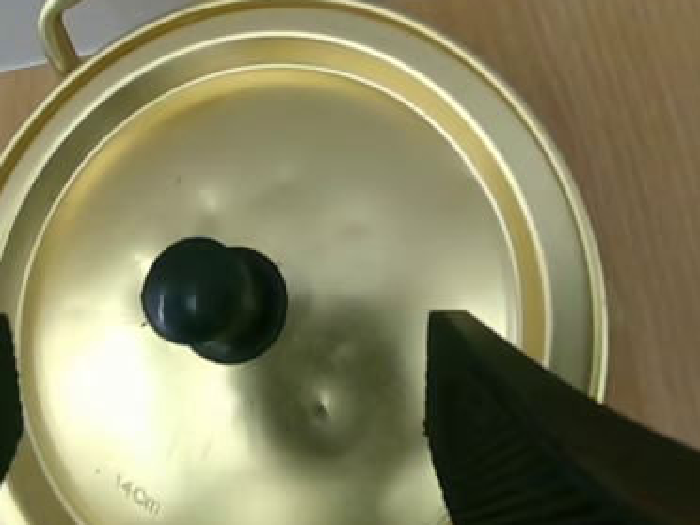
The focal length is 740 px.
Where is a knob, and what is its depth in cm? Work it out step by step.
Position in the image: (217, 296)
Edge pixels: (198, 353), (233, 247)
Size in the image = sqrt((233 - 198)^2 + (353 - 247)^2) = 112 px
Physical size: about 2.5 cm
Depth = focal length * physical size / size in the image = 740 * 2.5 / 112 = 16.5 cm
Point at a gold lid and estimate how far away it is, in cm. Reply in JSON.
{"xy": [324, 196], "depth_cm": 18.5}
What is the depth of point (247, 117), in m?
0.200
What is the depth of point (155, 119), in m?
0.209
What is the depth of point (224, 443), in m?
0.171
